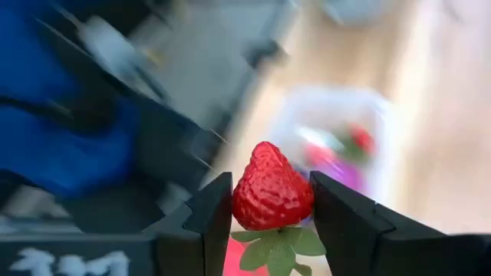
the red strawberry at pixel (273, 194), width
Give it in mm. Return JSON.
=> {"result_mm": 30}
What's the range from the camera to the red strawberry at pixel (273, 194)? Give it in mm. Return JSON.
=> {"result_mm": 93}
